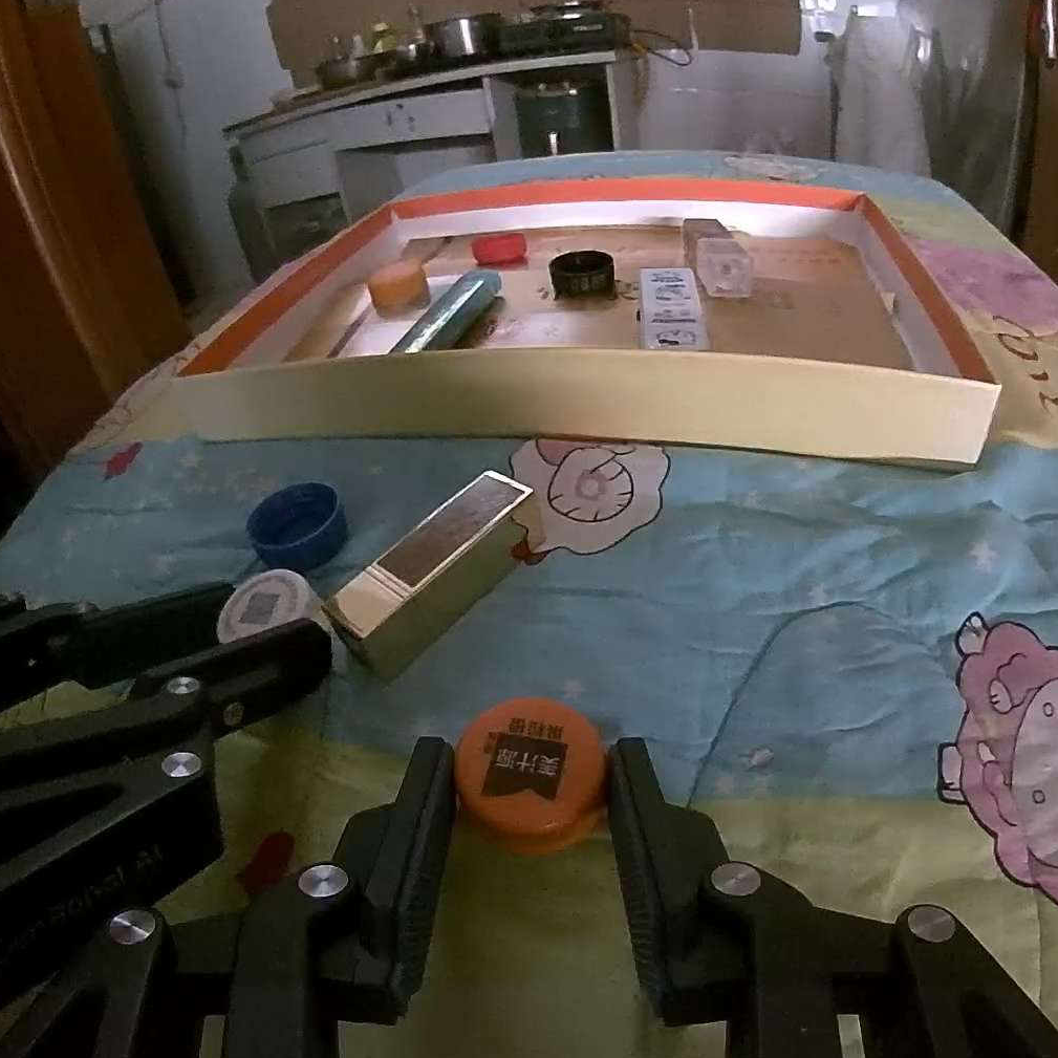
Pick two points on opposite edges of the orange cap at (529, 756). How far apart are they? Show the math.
Real size ≈ 3.0 cm
Edges: (529, 698), (529, 853)
Size in pixels = 853 − 698 = 155 px
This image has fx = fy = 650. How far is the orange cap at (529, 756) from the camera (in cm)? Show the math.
Distance = focal length × real size ÷ size in pixels = 650 × 3.0 ÷ 155 = 12.6 cm
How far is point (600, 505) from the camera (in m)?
0.181
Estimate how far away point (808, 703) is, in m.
0.130
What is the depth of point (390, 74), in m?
1.303
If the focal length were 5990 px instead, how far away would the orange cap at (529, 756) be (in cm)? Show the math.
Distance = focal length × real size ÷ size in pixels = 5990 × 3.0 ÷ 155 = 115.9 cm
